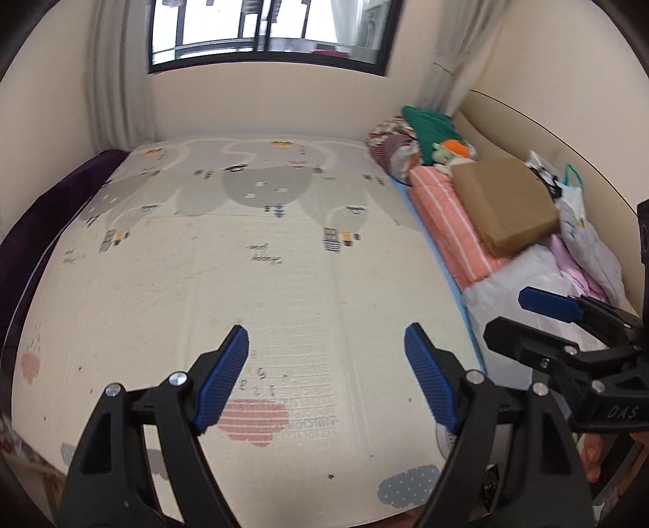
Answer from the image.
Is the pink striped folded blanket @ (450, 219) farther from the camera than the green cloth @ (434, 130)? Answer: no
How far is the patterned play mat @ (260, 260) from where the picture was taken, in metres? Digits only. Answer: 0.702
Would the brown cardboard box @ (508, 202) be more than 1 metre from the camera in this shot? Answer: no
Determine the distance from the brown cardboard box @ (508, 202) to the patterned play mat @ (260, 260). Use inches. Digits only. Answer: 31.6
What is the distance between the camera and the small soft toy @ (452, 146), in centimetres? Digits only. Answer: 99.2
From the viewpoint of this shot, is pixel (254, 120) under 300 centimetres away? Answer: yes
